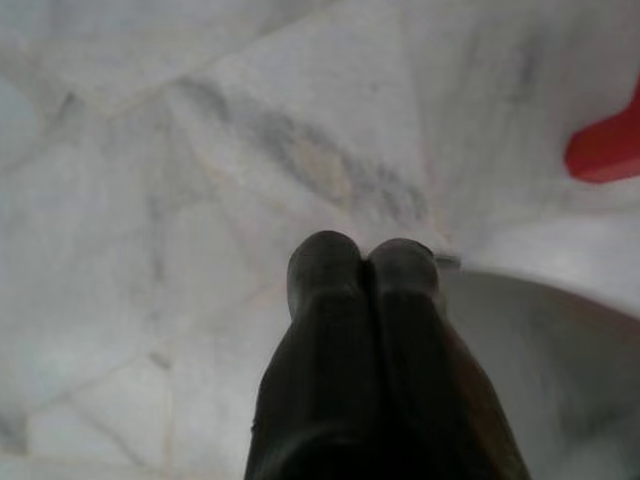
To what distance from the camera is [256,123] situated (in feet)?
2.056

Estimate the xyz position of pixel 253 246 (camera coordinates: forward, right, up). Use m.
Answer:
(0.632, -0.091, -0.009)

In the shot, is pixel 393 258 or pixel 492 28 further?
pixel 492 28

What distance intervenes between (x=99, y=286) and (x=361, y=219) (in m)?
0.373

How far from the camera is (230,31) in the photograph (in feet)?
2.043

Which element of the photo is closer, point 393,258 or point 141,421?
point 393,258

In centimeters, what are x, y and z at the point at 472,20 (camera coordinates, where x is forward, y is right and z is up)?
(62.1, 20.7, 29.6)

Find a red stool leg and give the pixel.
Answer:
[639, 134]

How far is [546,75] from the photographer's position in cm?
62.5

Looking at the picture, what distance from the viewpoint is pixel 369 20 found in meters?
0.621

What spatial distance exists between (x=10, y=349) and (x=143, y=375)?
0.187m

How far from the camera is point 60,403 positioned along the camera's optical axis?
0.641m

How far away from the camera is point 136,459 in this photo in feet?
2.108

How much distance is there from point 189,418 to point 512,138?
1.936ft

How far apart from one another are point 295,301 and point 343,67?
59.4cm

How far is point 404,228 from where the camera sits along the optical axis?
0.629 meters

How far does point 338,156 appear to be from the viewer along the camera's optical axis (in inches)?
24.68
